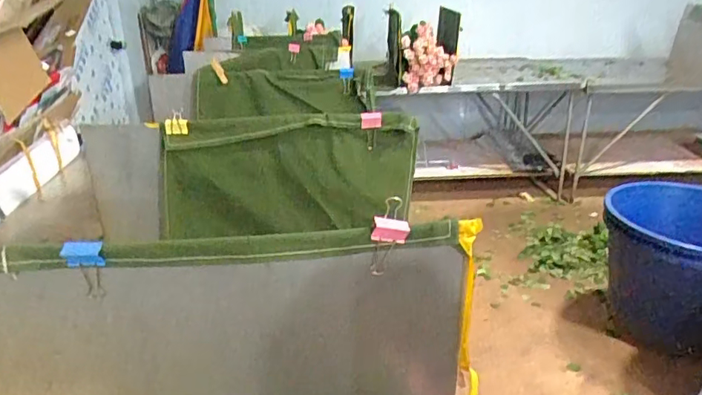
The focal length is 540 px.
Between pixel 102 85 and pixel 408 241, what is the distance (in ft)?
7.413

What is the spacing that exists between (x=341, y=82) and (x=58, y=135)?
1064 millimetres

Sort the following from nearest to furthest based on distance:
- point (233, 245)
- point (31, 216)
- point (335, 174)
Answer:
point (233, 245)
point (335, 174)
point (31, 216)

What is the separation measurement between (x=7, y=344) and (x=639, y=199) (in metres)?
1.949

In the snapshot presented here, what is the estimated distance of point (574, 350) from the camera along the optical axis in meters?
1.950

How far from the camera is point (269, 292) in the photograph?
1.687 feet

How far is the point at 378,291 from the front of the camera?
53.3 centimetres

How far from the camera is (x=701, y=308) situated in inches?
67.51

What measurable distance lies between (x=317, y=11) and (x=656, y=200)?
177.8cm

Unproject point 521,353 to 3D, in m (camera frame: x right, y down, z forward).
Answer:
(0.613, 0.560, 1.941)

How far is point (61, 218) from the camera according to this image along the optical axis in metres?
1.516

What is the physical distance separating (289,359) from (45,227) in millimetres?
1197

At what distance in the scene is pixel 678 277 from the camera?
1770 mm

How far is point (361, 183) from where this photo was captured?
0.882 metres

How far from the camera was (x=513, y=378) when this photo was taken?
1839 mm

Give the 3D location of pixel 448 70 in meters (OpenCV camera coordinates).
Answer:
(0.474, -0.614, 2.617)

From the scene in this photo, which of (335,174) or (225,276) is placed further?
(335,174)

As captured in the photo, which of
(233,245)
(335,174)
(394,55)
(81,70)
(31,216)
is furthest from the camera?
(394,55)

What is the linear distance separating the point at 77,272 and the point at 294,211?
0.423 metres

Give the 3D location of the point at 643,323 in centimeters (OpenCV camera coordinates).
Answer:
(95.8, 41.2, 176.5)

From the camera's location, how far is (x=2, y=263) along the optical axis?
453 mm

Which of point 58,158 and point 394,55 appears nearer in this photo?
point 58,158

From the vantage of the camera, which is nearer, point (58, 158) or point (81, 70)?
point (58, 158)
